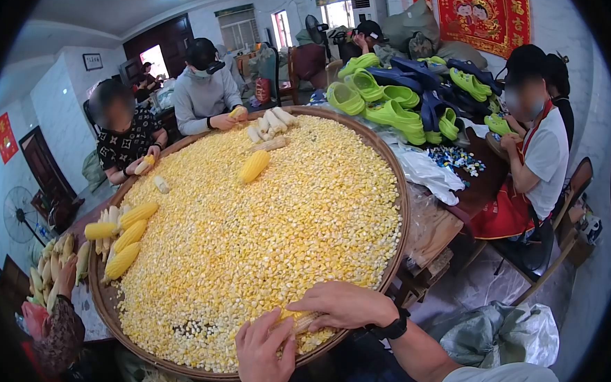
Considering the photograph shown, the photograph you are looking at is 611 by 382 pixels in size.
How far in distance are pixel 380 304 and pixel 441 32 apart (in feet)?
8.831

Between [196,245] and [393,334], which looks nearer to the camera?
[393,334]

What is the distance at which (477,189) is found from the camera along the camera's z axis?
0.564 m

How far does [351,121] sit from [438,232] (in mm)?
545

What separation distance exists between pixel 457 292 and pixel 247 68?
5.514 meters

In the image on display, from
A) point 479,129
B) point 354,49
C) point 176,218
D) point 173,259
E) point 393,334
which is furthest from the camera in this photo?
point 354,49

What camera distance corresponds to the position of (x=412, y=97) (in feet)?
2.494

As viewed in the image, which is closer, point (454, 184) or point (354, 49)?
point (454, 184)

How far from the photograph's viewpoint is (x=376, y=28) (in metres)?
1.142

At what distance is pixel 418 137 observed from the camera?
2.551ft

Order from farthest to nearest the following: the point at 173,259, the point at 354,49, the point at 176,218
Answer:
the point at 354,49
the point at 176,218
the point at 173,259

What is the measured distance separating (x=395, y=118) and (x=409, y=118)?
57 millimetres

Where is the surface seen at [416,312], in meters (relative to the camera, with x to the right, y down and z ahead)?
(0.547, 0.602, 0.822)

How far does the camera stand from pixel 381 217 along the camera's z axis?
0.521 m

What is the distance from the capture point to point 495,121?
29.90 inches

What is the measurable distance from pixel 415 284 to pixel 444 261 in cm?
11.1

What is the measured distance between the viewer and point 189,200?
68.3 centimetres

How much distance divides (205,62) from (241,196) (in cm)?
77.2

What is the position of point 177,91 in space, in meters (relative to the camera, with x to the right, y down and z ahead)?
(-0.751, -0.582, 0.981)

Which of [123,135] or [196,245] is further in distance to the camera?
[123,135]

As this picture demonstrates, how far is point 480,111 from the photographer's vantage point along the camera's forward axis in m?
0.899

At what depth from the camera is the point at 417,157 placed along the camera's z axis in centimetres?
66.3

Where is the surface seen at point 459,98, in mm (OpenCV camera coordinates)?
(962, -571, 981)
